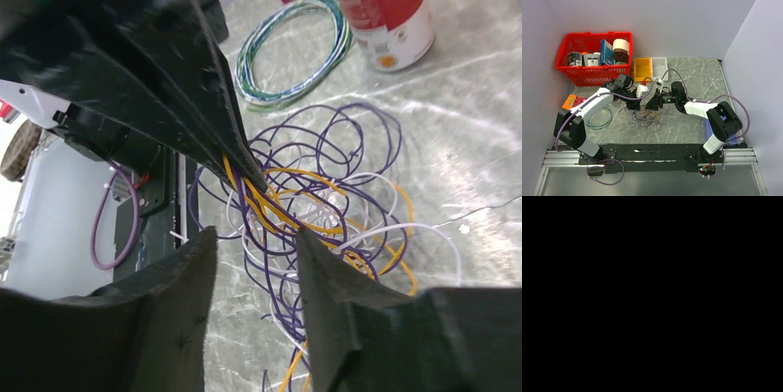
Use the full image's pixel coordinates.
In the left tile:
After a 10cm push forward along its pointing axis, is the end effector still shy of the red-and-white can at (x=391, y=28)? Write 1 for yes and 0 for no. 1
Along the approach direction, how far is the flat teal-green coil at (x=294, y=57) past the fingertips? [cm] Around 31.4cm to go.
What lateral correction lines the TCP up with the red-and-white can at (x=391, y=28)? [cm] From here, 10.9cm right.
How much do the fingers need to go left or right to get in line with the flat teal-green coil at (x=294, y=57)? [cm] It's 3.7cm right.
